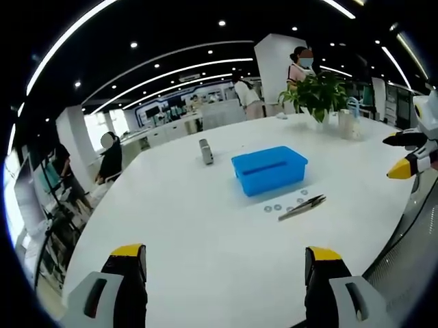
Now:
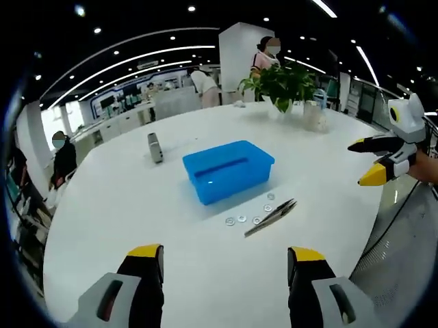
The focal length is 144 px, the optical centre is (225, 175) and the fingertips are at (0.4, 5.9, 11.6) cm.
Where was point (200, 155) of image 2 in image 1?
[246, 157]
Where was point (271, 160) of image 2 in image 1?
[305, 161]
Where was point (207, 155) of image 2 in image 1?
[253, 157]
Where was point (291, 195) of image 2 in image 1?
[321, 192]
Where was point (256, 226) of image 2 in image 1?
[289, 213]
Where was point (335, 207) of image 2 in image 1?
[361, 205]
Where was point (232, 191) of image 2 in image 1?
[272, 187]
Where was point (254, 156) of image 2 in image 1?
[292, 159]
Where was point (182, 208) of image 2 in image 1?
[229, 199]
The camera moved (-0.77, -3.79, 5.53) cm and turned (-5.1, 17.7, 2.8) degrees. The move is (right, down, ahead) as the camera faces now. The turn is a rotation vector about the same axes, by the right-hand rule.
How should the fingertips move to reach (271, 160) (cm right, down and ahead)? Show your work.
Same point in image 1: (305, 161)
Lens distortion: too large to triangulate
Depth by eye ~ 29.0 cm
Right of the camera ~ 9.7 cm
Down from the camera ~ -3.2 cm
From the fingertips = (right, down, depth) - fingertips = (9.7, -3.2, 29.0) - (0.4, 5.9, 11.6) = (9.3, -9.1, 17.4) cm
Between the fingers? no
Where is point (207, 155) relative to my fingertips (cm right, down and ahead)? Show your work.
Same point in image 1: (253, 157)
Lens distortion: small
Without the rotation = (253, 157) rotated by (5.1, -17.7, -2.8) degrees = (207, 144)
Disparity in y = 144 - 155 = -11 px
Pixels from centre = 144 - 175 = -31 px
Depth = (focal length * move down - pixels from centre * move ahead) / disparity = (144 * (-3.79) - (-31) * 5.53) / (-11) = (-545.76 - (-171.43)) / (-11) = -374.33 / (-11) = 34.0 cm
Right of the camera = (x - centre x) * depth / focal length = (207 - 225) * 34.0 / 144 = -4.2 cm
Down from the camera = (y - centre y) * depth / focal length = (155 - 175) * 34.0 / 144 = -4.7 cm
From the fingertips = (right, down, depth) - fingertips = (-4.2, -4.7, 34.0) - (0.4, 5.9, 11.6) = (-4.6, -10.6, 22.4) cm
Between the fingers? no
